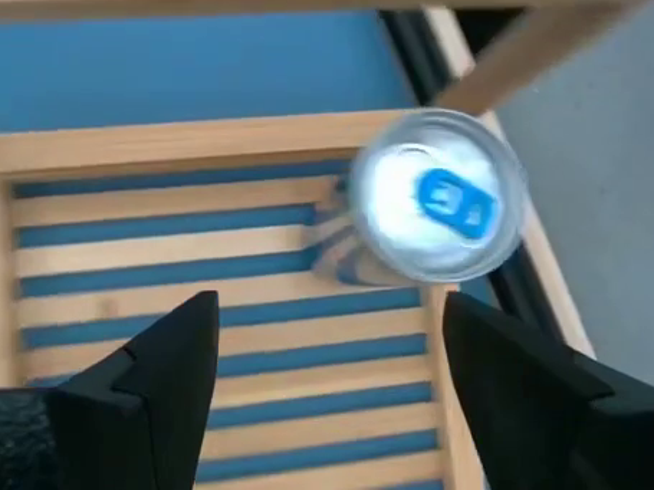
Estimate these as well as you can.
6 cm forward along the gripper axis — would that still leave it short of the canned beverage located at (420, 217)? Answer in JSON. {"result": false}
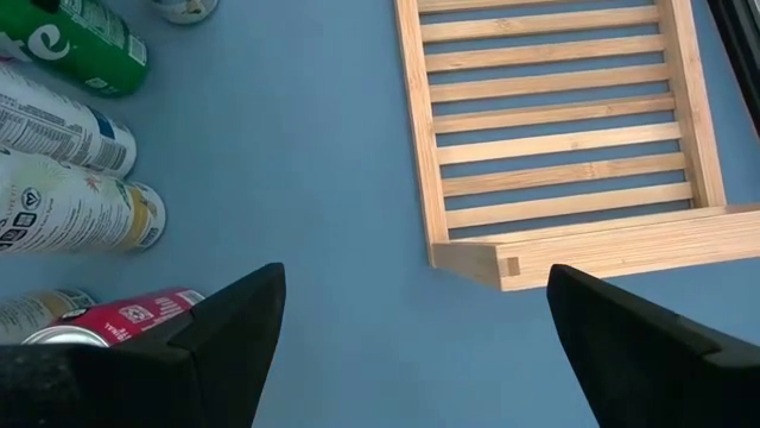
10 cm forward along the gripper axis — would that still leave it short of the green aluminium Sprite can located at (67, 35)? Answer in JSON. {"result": true}
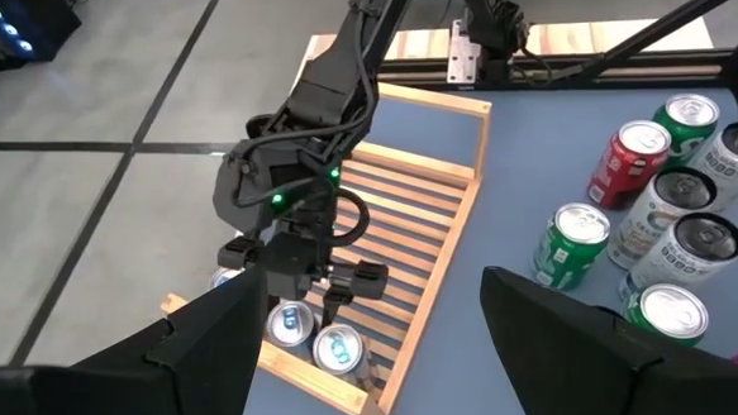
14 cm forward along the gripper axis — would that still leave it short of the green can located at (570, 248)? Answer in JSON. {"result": true}
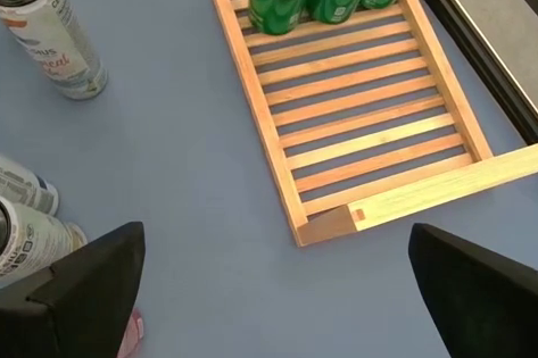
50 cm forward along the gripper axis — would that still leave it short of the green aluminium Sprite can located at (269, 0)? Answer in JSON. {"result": false}
